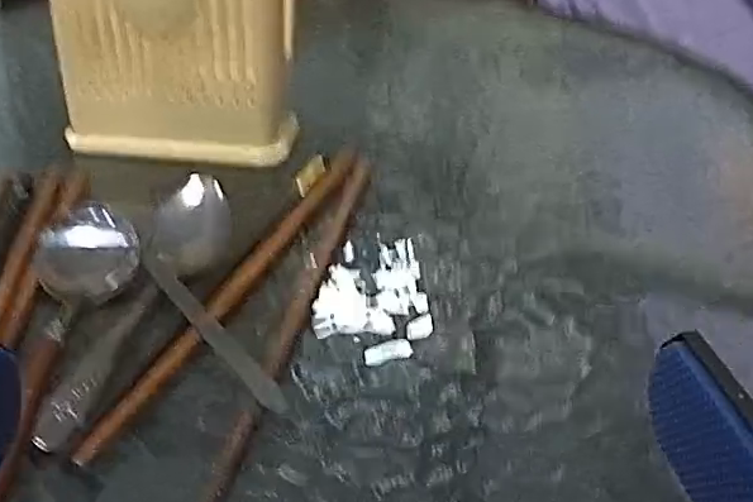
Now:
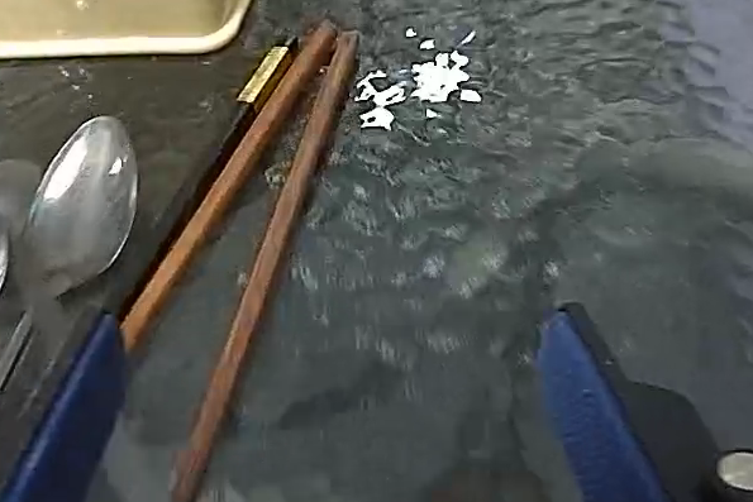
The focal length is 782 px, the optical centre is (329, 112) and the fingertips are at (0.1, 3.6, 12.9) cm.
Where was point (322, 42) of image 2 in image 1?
[346, 161]
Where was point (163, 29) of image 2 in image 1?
[236, 143]
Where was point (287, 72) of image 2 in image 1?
[324, 177]
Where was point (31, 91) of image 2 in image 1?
[126, 175]
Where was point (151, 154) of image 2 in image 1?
[234, 206]
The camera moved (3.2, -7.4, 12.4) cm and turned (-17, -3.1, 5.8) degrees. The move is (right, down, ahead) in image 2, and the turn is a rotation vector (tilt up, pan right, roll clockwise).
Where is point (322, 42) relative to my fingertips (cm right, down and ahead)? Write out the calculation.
In image 1: (346, 161)
Lens distortion: small
Corrected for the turn = (346, 161) rotated by (17, 3.1, -5.8) degrees = (383, -79)
Parallax in y = -79 - 42 = -121 px
Pixels from centre = -79 - 112 = -191 px
Depth = (focal length * move down - pixels from centre * move ahead) / parallax = (782 * (-7.4) - (-191) * 12.4) / (-121) = (-5786.8 - (-2368.4)) / (-121) = -3418.4 / (-121) = 28.3 cm
Right of the camera = (x - centre x) * depth / focal length = (322 - 329) * 28.3 / 782 = -0.3 cm
Down from the camera = (y - centre y) * depth / focal length = (42 - 112) * 28.3 / 782 = -2.5 cm
Offset = (right, down, depth) - fingertips = (-0.3, -2.5, 28.3) - (0.1, 3.6, 12.9) = (-0.4, -6.1, 15.4) cm
Would the fingertips close on that exact spot? no
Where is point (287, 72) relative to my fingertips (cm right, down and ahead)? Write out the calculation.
In image 1: (324, 177)
Lens distortion: small
Corrected for the turn = (324, 177) rotated by (17, 3.1, -5.8) degrees = (362, -60)
Parallax in y = -60 - 72 = -132 px
Pixels from centre = -60 - 112 = -172 px
Depth = (focal length * move down - pixels from centre * move ahead) / parallax = (782 * (-7.4) - (-172) * 12.4) / (-132) = (-5786.8 - (-2132.8)) / (-132) = -3654 / (-132) = 27.7 cm
Right of the camera = (x - centre x) * depth / focal length = (287 - 329) * 27.7 / 782 = -1.5 cm
Down from the camera = (y - centre y) * depth / focal length = (72 - 112) * 27.7 / 782 = -1.4 cm
Offset = (right, down, depth) - fingertips = (-1.5, -1.4, 27.7) - (0.1, 3.6, 12.9) = (-1.6, -5.0, 14.8) cm
Would the fingertips close on that exact spot? no
